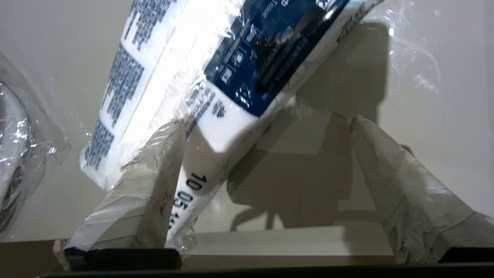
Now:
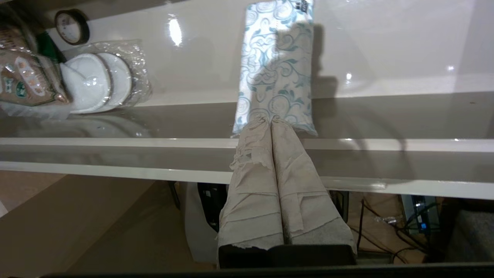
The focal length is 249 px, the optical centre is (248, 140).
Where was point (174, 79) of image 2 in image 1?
[216, 234]
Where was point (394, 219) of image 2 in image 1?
out of view
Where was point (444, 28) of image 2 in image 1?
out of view
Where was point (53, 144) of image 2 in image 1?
out of view
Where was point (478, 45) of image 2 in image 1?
out of view
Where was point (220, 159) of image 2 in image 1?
out of view
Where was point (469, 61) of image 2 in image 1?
out of view
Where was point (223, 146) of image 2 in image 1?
out of view
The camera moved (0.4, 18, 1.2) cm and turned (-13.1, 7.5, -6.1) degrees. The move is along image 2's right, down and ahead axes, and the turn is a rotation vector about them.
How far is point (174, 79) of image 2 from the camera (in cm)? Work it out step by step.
Match in image 1: (216, 234)
Lens distortion: small
Corrected for the turn = (216, 234) rotated by (13.1, -7.5, 6.1) degrees = (178, 169)
Shift in y = 169 - 79 = 90 px
Pixels from centre = 169 - 140 = 29 px
Depth = (focal length · move down - pixels from centre · move ahead) / shift = (249 · 18 - 29 · 1.2) / 90 = (4482 - 34.8) / 90 = 4447.2 / 90 = 49.4 cm
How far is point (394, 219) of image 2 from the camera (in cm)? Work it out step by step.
Match in image 1: out of view, so can't triangulate
Estimated depth ≈ 89.0 cm
